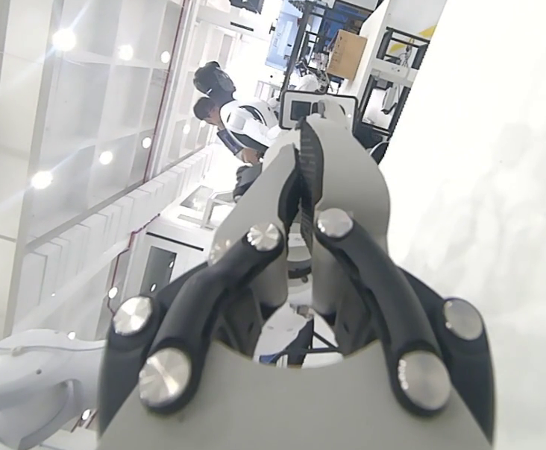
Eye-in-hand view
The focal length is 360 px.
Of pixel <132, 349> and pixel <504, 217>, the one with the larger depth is pixel <504, 217>.
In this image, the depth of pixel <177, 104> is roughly 5.60 m.
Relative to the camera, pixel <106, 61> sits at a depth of 4.24 m.
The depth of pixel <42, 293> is 4.56 m.
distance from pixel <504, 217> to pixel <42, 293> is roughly 5.24 m
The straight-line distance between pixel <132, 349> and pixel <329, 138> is 0.08 m.
